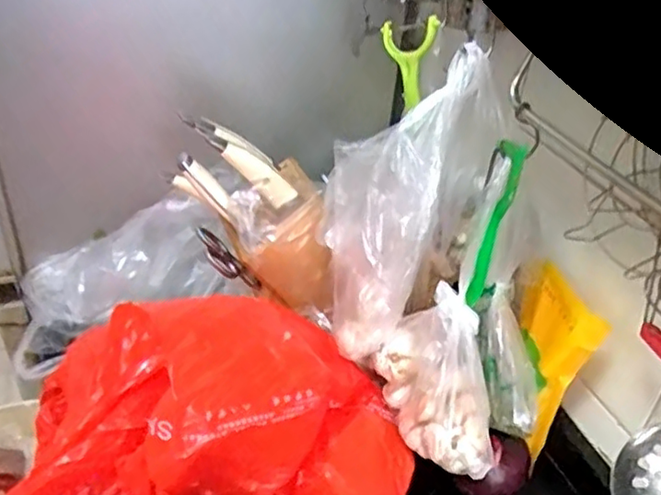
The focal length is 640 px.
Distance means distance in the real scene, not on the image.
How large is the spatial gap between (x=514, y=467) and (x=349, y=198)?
12.50 inches

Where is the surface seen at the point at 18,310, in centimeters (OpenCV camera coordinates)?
(-45.0, 9.1, 92.0)

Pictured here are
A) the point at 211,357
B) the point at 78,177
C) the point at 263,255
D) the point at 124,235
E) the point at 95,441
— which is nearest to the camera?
the point at 211,357

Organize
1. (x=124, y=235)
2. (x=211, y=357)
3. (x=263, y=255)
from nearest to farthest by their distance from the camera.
(x=211, y=357)
(x=263, y=255)
(x=124, y=235)

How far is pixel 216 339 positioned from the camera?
48.8 cm

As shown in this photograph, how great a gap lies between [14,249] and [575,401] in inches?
28.06

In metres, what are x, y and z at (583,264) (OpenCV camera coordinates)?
(0.258, 0.017, 0.652)

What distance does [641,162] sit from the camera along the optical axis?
21.29 inches

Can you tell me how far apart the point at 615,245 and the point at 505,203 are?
4.29 inches

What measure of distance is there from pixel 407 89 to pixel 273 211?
18.0cm

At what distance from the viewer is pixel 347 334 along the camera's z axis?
23.97 inches

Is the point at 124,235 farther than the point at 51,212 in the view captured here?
No

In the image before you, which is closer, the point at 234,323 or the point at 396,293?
the point at 234,323

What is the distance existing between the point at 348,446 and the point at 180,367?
0.212 m

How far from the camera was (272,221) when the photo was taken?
66.2cm

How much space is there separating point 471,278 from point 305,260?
0.689ft

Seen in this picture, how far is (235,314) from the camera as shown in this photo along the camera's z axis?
514 millimetres

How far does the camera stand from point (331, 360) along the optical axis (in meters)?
0.616

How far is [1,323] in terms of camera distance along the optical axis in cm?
92.6

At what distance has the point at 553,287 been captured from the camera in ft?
2.068

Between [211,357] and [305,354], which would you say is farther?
[305,354]

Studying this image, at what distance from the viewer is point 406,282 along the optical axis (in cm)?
56.5

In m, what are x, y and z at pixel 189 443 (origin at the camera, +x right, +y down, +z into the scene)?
(-0.104, 0.145, 0.469)
